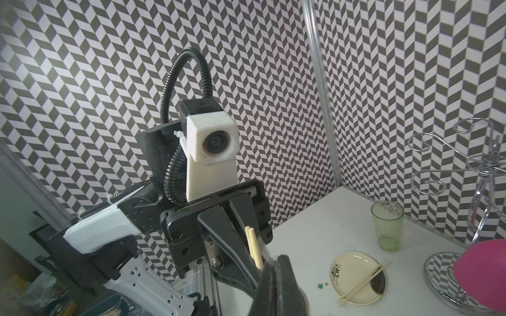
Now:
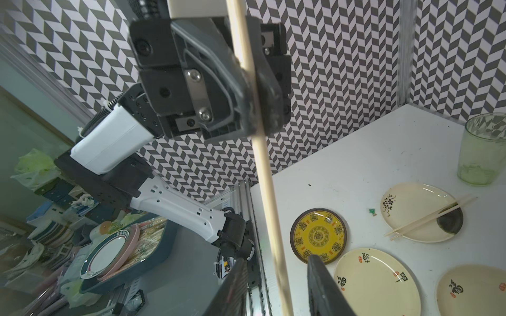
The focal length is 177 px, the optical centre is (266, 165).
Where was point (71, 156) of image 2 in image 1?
moved
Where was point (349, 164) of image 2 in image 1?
[304, 237]
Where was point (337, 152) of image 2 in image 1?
[295, 226]
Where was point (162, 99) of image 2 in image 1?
moved
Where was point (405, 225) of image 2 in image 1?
[349, 290]
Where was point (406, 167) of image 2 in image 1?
[345, 238]
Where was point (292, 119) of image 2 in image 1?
hidden
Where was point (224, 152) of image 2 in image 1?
hidden
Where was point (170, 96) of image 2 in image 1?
moved
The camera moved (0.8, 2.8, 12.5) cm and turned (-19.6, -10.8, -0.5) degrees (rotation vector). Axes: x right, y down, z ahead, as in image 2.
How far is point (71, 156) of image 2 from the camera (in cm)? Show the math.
Match in image 1: it moved, so can't triangulate
Depth ~ 27.7 cm
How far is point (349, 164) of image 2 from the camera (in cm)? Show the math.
Match in image 1: (304, 237)
Lens distortion: small, but non-square pixels can throw off triangulation
Depth ~ 61.5 cm
